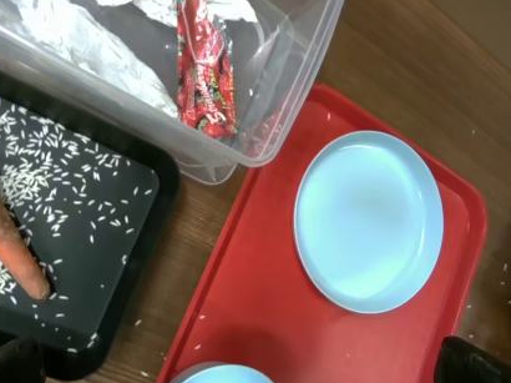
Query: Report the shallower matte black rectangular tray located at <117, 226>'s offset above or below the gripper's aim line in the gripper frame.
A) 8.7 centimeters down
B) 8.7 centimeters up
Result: A)
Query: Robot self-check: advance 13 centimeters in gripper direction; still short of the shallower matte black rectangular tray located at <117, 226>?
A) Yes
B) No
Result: A)
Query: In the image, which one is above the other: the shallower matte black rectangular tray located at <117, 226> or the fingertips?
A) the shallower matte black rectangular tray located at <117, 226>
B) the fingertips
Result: A)
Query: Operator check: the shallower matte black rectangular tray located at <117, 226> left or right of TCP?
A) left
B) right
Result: A)
